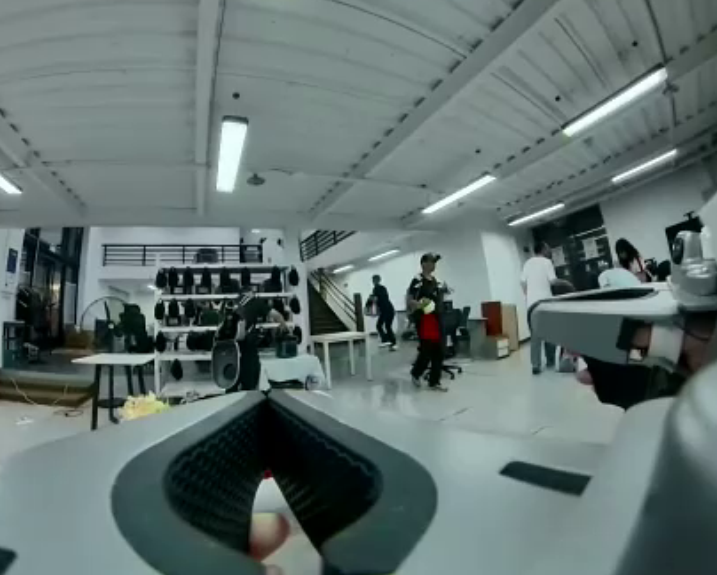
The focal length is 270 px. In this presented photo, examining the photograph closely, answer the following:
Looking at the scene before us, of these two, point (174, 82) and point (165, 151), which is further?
point (165, 151)

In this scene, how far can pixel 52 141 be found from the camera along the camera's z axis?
3.987 ft

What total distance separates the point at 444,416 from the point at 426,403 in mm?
407

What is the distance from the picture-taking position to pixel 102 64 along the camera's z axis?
0.877 m

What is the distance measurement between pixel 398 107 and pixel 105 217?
420.7 centimetres

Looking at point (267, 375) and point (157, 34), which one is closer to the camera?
point (157, 34)

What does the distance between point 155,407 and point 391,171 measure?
11.916 feet

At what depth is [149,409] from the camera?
649 mm

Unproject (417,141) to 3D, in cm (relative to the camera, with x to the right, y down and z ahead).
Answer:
(74.7, -161.5, 287.7)

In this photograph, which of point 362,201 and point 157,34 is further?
point 362,201

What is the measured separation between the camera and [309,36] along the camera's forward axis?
1327 mm

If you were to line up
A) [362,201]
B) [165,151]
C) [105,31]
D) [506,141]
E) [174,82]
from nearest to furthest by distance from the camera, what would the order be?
1. [105,31]
2. [174,82]
3. [165,151]
4. [506,141]
5. [362,201]

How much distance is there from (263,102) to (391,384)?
3905mm

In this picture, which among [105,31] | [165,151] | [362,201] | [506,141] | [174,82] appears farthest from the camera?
[362,201]

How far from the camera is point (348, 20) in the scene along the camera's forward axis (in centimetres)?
127.1

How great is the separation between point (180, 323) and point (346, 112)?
3.186 meters

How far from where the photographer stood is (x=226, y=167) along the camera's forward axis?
209.1cm

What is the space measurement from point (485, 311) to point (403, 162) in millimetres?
3616

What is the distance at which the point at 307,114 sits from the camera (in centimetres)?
213.3

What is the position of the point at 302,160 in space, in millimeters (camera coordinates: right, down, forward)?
(-598, -1500, 2911)

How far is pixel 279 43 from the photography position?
1313 mm

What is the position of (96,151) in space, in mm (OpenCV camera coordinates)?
(-2571, -1390, 1641)

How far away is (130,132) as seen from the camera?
161.3 cm
